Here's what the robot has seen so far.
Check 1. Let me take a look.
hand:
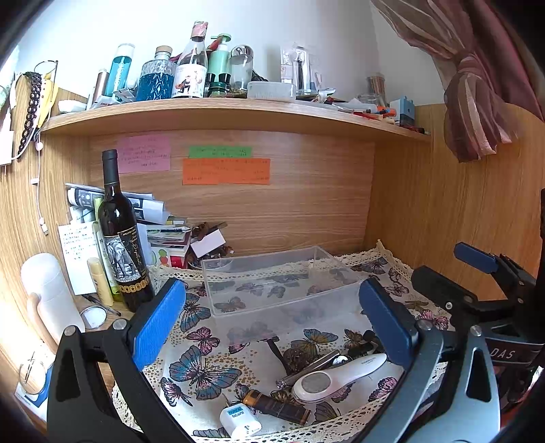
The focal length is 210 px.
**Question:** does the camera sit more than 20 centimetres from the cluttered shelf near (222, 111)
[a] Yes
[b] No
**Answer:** [a]

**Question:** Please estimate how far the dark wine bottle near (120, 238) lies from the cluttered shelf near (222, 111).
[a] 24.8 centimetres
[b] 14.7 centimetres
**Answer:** [a]

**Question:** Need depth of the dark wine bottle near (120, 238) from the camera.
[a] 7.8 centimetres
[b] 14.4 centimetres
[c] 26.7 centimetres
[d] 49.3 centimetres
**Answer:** [c]

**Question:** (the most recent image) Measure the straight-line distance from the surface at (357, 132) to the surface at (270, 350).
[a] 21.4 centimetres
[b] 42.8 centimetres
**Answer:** [b]

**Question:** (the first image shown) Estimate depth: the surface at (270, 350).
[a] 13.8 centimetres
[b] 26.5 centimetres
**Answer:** [b]

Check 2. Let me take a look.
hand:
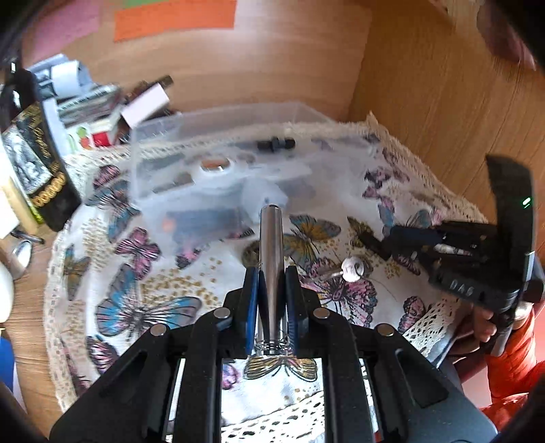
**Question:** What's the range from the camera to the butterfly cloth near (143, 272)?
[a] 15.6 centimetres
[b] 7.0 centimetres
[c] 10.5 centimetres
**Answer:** [a]

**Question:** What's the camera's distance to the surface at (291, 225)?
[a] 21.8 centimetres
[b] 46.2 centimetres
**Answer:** [a]

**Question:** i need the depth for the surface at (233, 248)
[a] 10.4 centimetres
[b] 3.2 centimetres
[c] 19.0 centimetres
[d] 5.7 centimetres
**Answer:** [c]

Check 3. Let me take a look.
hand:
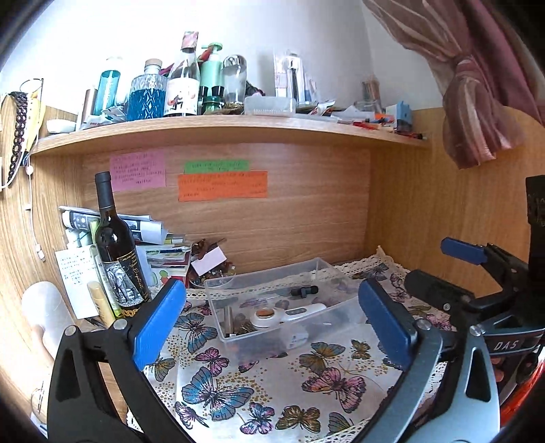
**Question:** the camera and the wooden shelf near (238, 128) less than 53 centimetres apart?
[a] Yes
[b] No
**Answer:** [a]

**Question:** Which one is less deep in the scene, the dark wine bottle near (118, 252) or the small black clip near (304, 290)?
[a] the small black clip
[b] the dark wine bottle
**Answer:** [b]

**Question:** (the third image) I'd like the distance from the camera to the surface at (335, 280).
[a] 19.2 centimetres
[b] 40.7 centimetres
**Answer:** [b]

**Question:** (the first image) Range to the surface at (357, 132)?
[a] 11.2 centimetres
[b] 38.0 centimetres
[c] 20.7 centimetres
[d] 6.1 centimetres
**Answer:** [b]

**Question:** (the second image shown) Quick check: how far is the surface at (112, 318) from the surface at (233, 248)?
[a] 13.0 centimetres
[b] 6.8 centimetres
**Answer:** [a]

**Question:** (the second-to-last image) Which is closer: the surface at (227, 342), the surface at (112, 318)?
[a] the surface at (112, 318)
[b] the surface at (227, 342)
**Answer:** [b]

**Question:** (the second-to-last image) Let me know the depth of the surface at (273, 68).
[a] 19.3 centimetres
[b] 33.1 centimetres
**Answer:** [b]

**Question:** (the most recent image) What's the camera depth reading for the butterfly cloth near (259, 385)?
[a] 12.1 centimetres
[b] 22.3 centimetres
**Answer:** [b]

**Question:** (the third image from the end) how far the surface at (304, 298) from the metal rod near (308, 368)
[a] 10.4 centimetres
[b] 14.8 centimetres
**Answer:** [a]

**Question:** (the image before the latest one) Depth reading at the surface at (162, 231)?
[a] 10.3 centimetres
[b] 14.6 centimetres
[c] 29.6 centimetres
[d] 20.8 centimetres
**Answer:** [b]

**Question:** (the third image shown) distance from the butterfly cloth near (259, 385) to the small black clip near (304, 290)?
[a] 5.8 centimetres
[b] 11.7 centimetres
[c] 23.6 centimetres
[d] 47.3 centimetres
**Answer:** [c]

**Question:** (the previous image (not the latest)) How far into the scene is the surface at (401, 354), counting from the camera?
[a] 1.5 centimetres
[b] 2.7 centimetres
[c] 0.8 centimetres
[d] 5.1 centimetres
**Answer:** [d]

